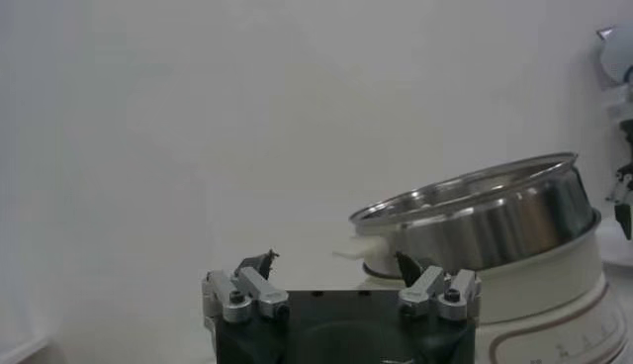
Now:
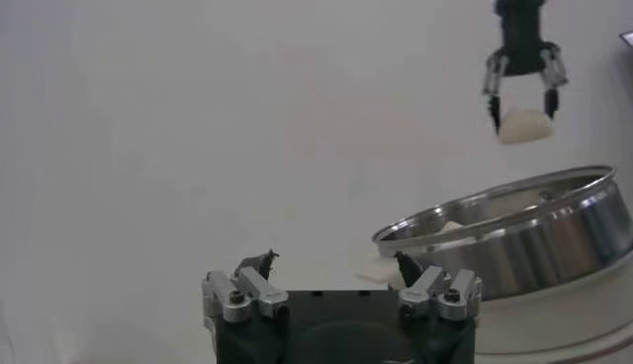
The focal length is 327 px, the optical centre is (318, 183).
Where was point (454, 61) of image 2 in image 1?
[436, 50]
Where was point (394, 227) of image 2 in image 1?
[371, 209]
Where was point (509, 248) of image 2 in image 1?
[477, 226]
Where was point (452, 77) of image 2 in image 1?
[434, 66]
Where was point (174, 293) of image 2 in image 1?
[151, 273]
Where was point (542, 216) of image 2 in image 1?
[508, 196]
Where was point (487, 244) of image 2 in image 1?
[456, 222]
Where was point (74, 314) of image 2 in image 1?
[47, 293]
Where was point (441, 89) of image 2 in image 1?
[423, 77]
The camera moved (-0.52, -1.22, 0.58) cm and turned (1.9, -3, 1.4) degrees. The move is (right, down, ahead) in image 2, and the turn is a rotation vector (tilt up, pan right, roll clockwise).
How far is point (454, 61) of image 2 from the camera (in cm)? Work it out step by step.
Same point in image 1: (436, 50)
Lens distortion: small
Corrected for the turn = (436, 50) rotated by (-1.9, 3, -1.4) degrees = (451, 57)
Parallax in y = 57 - 61 = -4 px, too small to triangulate
Estimated depth ≈ 80.8 cm
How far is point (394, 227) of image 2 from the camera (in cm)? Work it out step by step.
Same point in image 1: (371, 209)
Lens distortion: small
Corrected for the turn = (371, 209) rotated by (-1.9, 3, -1.4) degrees = (390, 219)
Parallax in y = 219 - 227 = -8 px, too small to triangulate
Estimated depth ≈ 51.2 cm
